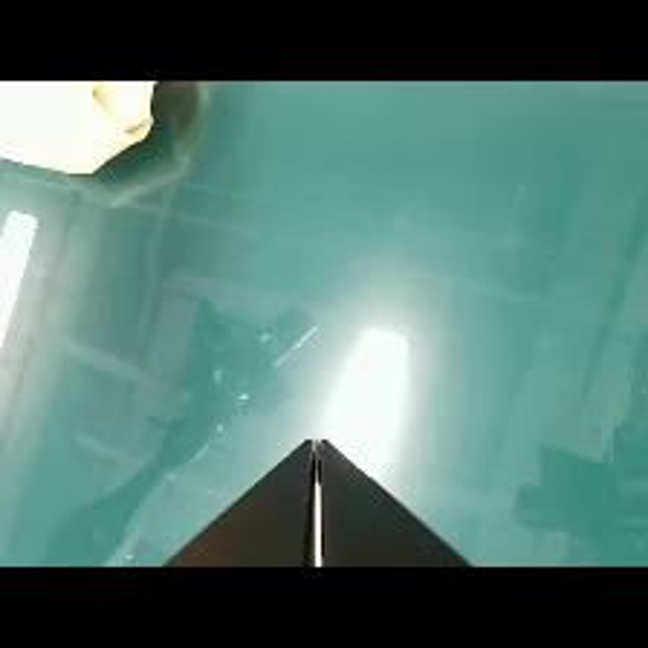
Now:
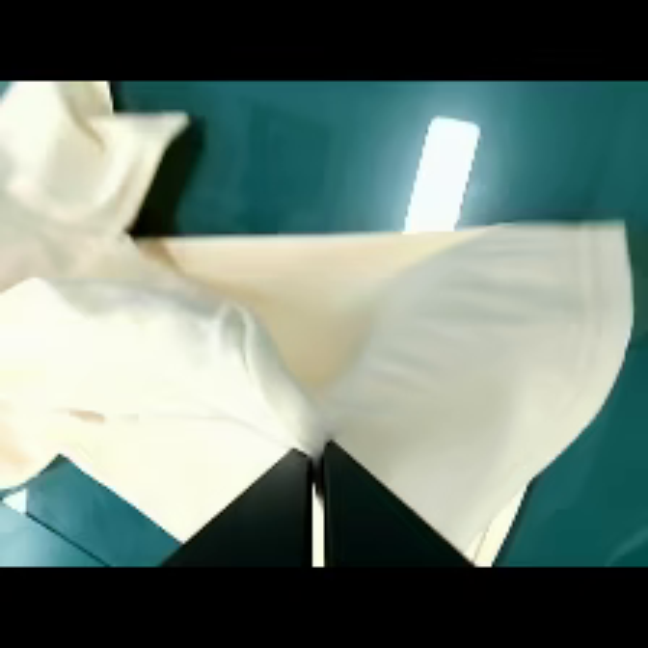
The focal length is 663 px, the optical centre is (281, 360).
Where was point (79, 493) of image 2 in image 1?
out of view
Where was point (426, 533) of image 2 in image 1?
on the gripper
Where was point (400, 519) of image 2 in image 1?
on the gripper
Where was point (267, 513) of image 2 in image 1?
on the gripper
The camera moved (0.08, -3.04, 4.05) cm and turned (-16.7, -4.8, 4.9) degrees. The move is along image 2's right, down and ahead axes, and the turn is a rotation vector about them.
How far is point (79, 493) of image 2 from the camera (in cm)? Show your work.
In image 1: out of view, so can't triangulate
Depth by eye: about 52.4 cm
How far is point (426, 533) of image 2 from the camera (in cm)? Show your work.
In image 1: it moves with the camera, so can't triangulate
Depth by eye: about 11.4 cm
